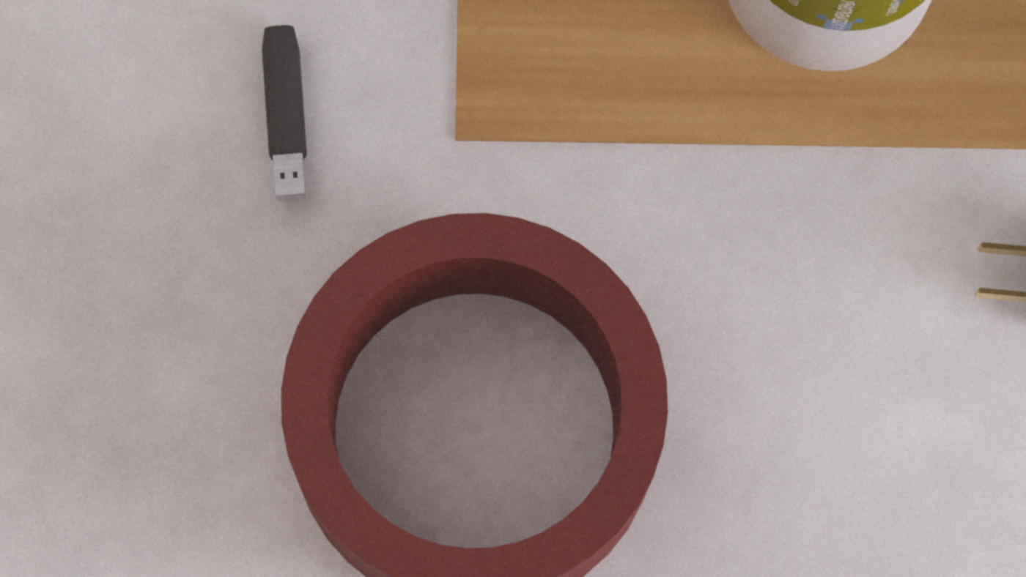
Q1. The plug at (284, 110) is how far from the camera? Use a full sentence.
A1. In camera coordinates, the plug at (284, 110) has a depth of 0.823 m.

Q2. How far are the plug at (284, 110) and pixel (795, 186) from each other? Use a full sentence.
A2. distance from the plug at (284, 110) to pixel (795, 186) is roughly 0.143 m

Q3. Depth reading at pixel (788, 40)? Use a full sentence.
A3. By my estimate, pixel (788, 40) is 0.820 m from the camera.

Q4. how far apart pixel (312, 264) and pixel (788, 40)
Use a full sentence.
A4. As the crow flies, pixel (312, 264) to pixel (788, 40) is 0.145 m.

